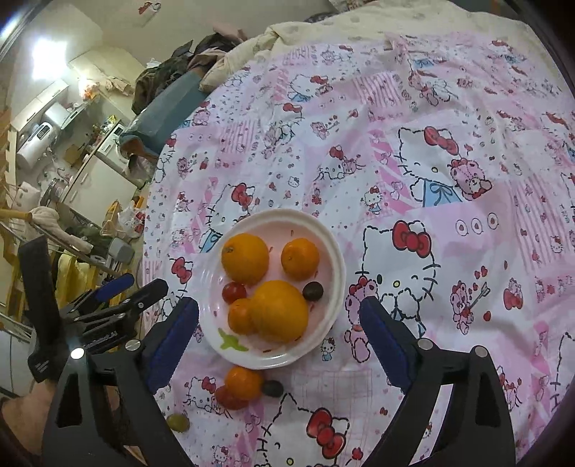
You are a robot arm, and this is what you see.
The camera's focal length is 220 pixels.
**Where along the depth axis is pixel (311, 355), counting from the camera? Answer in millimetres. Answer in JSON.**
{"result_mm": 203}

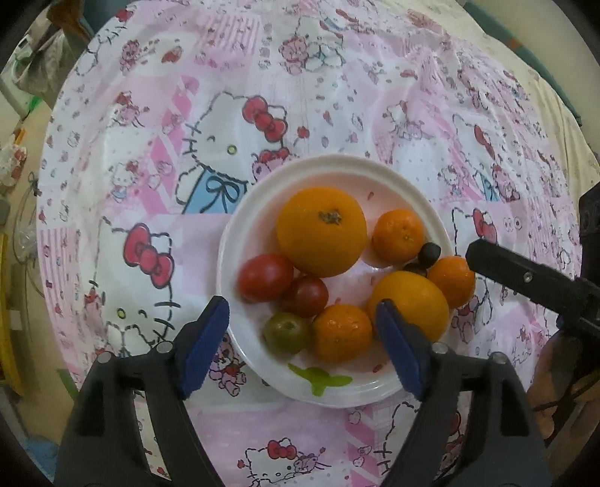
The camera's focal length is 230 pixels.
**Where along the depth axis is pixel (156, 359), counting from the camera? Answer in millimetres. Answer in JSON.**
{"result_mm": 63}

